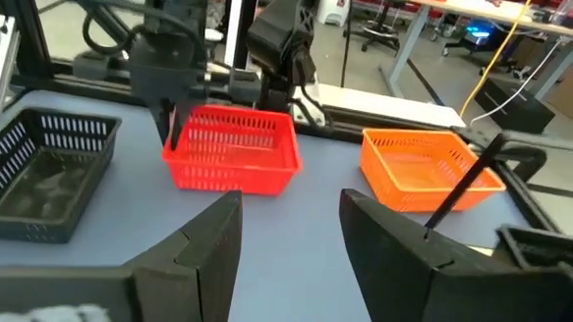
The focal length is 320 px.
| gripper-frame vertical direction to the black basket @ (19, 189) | Down. |
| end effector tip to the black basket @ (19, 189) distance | 34 cm. |
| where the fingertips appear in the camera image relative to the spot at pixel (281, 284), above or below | Above. |
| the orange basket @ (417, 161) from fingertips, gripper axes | Right: 22 cm, down: 13 cm and forward: 34 cm. |
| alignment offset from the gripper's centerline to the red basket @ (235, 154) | Left: 4 cm and down: 10 cm. |
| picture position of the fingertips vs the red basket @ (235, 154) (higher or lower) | Lower. |
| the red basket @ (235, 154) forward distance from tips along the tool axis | 30 cm. |
